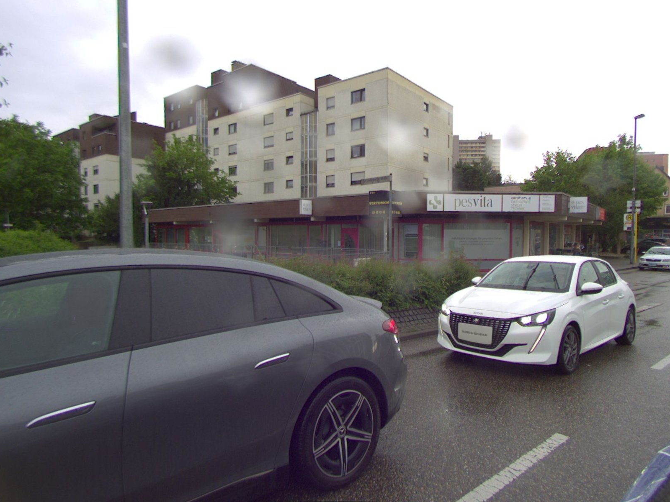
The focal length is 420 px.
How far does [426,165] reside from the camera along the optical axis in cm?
4647

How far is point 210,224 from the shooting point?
108 ft

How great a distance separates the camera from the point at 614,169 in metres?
39.4

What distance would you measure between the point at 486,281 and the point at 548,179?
41664 millimetres

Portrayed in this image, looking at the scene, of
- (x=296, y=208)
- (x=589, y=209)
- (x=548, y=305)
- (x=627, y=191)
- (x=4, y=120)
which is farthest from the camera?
(x=627, y=191)

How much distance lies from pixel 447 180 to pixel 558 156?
40.1 ft

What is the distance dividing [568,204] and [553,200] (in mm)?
1869

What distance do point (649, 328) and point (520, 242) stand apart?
1646 cm

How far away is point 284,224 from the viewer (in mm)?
27729

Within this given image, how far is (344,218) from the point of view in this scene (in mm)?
24507

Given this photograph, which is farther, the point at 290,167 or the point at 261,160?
the point at 261,160

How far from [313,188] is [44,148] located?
25137 millimetres

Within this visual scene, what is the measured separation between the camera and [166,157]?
128 ft

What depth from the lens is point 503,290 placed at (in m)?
5.74

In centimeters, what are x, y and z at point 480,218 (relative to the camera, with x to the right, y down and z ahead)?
(763, -166, 2169)

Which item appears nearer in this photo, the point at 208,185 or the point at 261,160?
the point at 208,185

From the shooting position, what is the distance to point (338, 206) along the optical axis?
915 inches

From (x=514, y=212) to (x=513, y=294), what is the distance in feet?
58.6

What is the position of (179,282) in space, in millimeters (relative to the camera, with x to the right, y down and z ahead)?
(-833, 160, 2243)

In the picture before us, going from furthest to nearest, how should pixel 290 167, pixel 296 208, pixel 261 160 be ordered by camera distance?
pixel 261 160, pixel 290 167, pixel 296 208

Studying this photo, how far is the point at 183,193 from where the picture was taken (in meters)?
39.9

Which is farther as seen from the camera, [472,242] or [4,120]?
[472,242]

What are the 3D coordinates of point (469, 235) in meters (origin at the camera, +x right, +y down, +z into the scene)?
(7.04, -0.76, 21.67)
